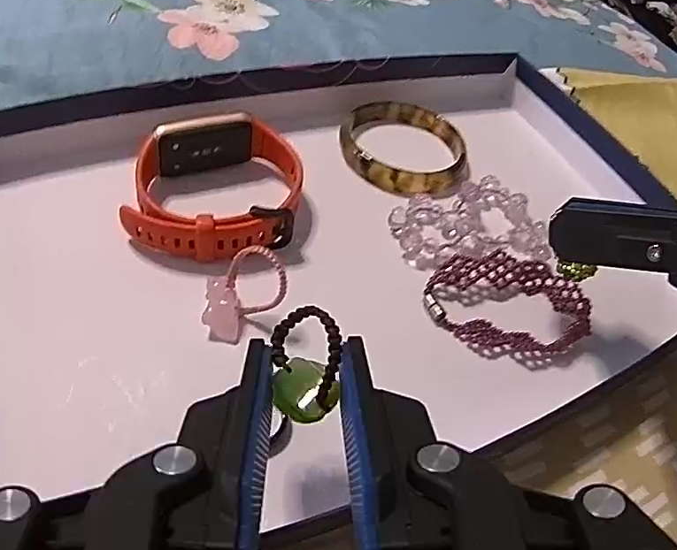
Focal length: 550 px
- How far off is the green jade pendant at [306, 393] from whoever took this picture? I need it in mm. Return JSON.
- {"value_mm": 124}
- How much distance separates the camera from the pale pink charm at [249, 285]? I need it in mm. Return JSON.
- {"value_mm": 192}
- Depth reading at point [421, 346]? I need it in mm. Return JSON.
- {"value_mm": 187}
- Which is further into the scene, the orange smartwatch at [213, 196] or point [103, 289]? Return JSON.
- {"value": "orange smartwatch at [213, 196]"}
